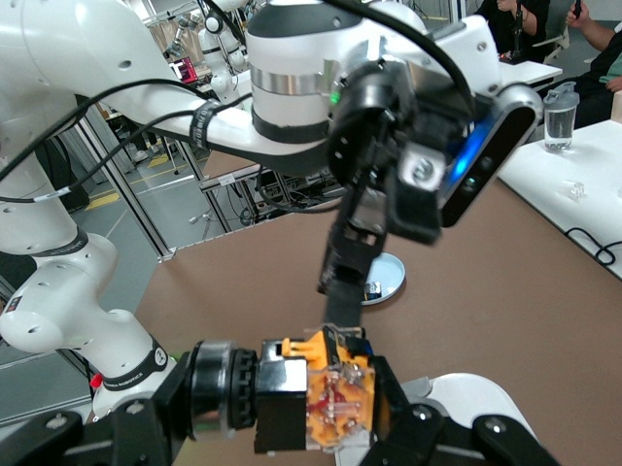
How far is the spot at (395, 186) from me, looking through this camera? In mm, please. Format: JSON
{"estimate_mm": 197}
What's the z-distance of the spot at (573, 437) from the camera? In mm, please. Format: JSON
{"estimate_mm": 555}
How much distance separates the camera from the spot at (324, 48)? In mm, please. Format: JSON
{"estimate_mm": 270}
which is nearer, the spot at (300, 226) or the spot at (473, 234)
Format: JSON
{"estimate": "spot at (473, 234)"}
is the spot at (464, 239) more distant from the lens than the spot at (418, 158)
Format: JSON
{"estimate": true}
How far is it from the spot at (573, 437) over to the spot at (300, 226)? In mm, please. Format: JSON
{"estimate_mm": 908}
